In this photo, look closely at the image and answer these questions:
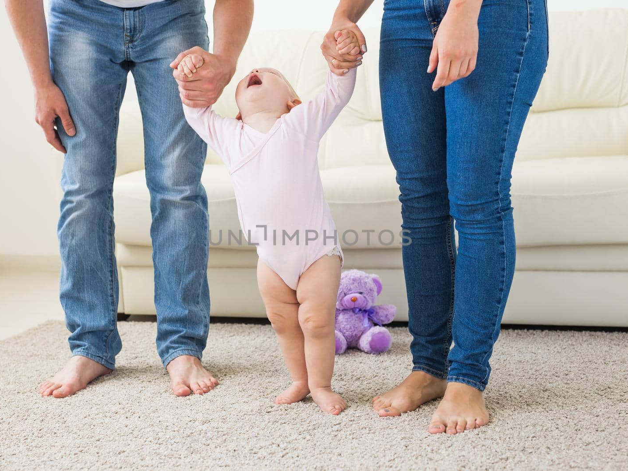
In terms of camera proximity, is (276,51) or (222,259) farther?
(276,51)

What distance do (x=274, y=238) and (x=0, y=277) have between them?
6.79ft

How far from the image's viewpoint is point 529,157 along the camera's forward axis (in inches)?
84.1

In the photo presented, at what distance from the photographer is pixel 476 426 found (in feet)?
3.54

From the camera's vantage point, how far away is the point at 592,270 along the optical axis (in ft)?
5.56

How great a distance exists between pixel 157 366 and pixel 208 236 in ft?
1.12

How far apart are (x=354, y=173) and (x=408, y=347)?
1.72 ft

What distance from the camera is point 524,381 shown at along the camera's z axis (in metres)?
1.32

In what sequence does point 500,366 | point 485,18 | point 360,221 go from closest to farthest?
point 485,18 < point 500,366 < point 360,221

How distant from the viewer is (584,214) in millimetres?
1635

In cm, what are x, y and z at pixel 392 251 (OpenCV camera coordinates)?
(23, 5, 178)

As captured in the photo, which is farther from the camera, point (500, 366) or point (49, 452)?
point (500, 366)

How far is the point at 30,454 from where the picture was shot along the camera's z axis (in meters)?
1.04

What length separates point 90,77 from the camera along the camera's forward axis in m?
1.33

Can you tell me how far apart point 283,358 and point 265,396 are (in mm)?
243

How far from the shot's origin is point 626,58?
2.18 metres

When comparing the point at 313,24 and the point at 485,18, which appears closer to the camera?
the point at 485,18

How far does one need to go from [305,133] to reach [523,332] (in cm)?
94

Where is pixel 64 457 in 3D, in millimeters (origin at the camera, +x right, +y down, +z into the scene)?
(-415, 369, 1024)

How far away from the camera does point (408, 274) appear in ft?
3.91

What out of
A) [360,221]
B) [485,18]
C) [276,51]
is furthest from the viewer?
[276,51]

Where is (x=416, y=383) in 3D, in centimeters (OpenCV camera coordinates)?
(20, 28, 119)

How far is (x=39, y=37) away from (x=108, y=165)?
0.31 m
